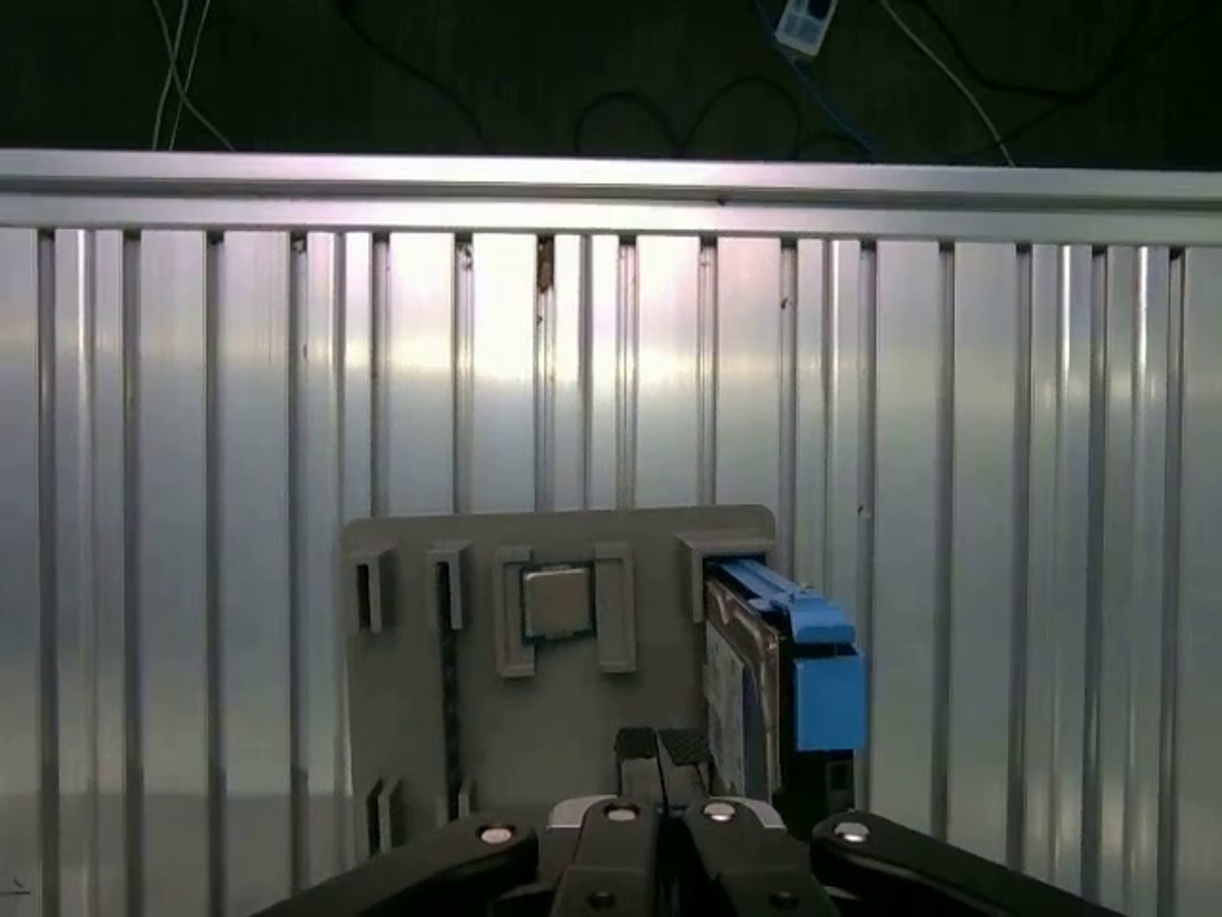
Q1. I'm curious how wide the chip seen at column 558, row 604 is.
(A) 3 centimeters
(B) 2 centimeters
A1. (A) 3 centimeters

Q2. I'd like to know the distance between the chip seen at column 558, row 604 and the disk seen at column 741, row 669.
(A) 12 centimeters
(B) 20 centimeters
(C) 7 centimeters
A2. (A) 12 centimeters

